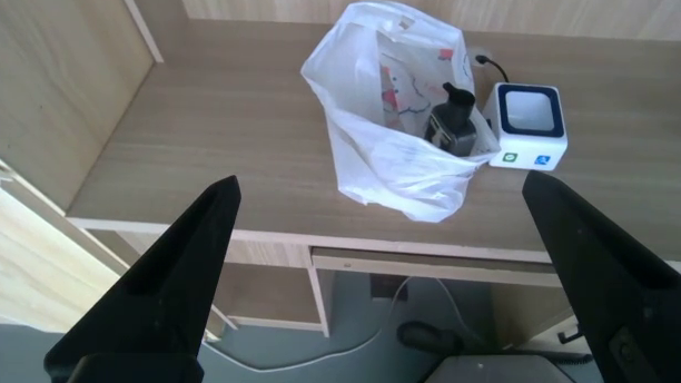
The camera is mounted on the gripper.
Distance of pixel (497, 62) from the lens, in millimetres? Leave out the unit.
683
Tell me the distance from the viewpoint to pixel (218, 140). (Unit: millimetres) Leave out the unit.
570
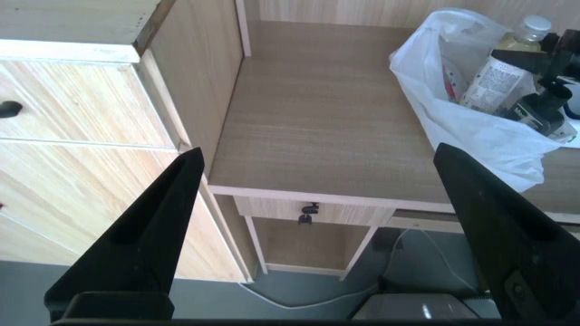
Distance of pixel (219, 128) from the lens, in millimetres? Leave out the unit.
533
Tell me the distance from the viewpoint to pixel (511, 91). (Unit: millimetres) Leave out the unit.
502
